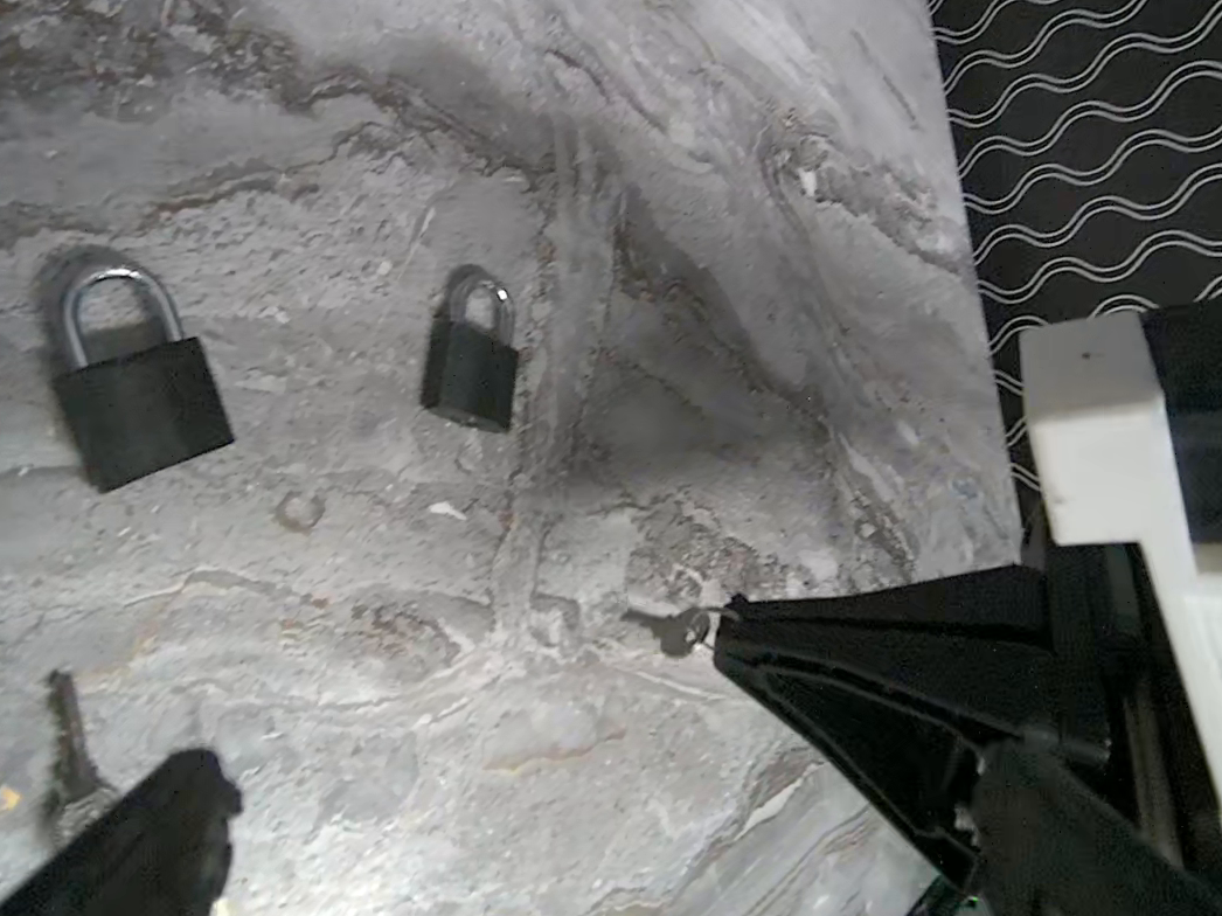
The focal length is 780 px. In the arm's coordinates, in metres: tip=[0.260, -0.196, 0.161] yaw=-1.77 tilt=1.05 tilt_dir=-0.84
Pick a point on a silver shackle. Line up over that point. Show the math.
Silver shackle: at (117, 268)
Spot straight below the gripper: (155, 705)
Offset right in the picture ≈ -0.028 m
Offset up in the picture ≈ 0.096 m
Picture right, in the arm's axes = (cos(yaw), sin(yaw)) = (cos(-1.77), sin(-1.77)) = (-0.198, -0.980)
Picture up, in the arm's axes = (-sin(yaw), cos(yaw)) = (0.980, -0.198)
Move = offset right × picture right + offset up × picture up = -0.028 × (-0.198, -0.980) + 0.096 × (0.980, -0.198) = (0.100, 0.008) m
New position = tip + move = (0.260, -0.196) + (0.100, 0.008) = (0.360, -0.188) m
Distance to move = √(0.100² + 0.008²) = 0.100 m
Lined up already (within 0.02 m)? 0.100 ≥ 0.02, so no
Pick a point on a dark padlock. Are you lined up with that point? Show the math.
Dark padlock: at (140, 404)
Spot straight below the gripper: (155, 705)
Offset right in the picture ≈ -0.018 m
Offset up in the picture ≈ 0.065 m
Picture right, in the arm's axes = (cos(yaw), sin(yaw)) = (cos(-1.77), sin(-1.77)) = (-0.198, -0.980)
Picture up, in the arm's axes = (-sin(yaw), cos(yaw)) = (0.980, -0.198)
Move = offset right × picture right + offset up × picture up = -0.018 × (-0.198, -0.980) + 0.065 × (0.980, -0.198) = (0.067, 0.005) m
New position = tip + move = (0.260, -0.196) + (0.067, 0.005) = (0.327, -0.191) m
Distance to move = √(0.067² + 0.005²) = 0.067 m
Lined up (within 0.02 m)? 0.067 ≥ 0.02, so no
